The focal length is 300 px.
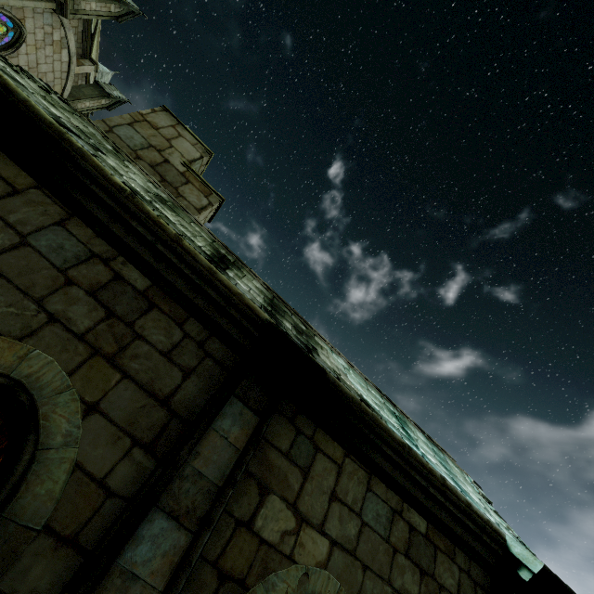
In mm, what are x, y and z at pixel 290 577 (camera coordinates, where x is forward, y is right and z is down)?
(2309, -54, 2182)

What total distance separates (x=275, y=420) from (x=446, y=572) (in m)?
2.52

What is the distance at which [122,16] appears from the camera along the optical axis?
17.7 m

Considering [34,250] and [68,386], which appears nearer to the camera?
[68,386]

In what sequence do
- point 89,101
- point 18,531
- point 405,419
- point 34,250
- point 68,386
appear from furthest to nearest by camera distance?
1. point 89,101
2. point 405,419
3. point 34,250
4. point 68,386
5. point 18,531

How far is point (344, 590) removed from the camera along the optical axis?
2.49m

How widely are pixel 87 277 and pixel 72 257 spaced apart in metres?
0.22

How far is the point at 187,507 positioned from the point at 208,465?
0.27 metres

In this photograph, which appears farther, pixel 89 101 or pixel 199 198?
pixel 89 101

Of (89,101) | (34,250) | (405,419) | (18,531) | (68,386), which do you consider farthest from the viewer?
(89,101)

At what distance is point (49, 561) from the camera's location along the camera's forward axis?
66.3 inches

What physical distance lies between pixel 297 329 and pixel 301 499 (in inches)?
93.2

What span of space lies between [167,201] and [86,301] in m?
2.63

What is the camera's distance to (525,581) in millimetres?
3287

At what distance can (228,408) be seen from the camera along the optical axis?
8.11ft

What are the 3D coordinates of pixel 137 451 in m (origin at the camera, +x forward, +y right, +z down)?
(2.13, -1.14, 1.11)

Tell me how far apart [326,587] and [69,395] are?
98.6 inches

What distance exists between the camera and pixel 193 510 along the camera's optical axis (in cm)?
204

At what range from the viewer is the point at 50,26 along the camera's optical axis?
1556cm

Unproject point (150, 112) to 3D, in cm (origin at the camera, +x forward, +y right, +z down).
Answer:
(584, -287, -362)

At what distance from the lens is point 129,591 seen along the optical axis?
5.59 ft

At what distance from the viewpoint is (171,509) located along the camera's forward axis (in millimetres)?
1975

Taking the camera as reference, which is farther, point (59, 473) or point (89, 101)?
point (89, 101)
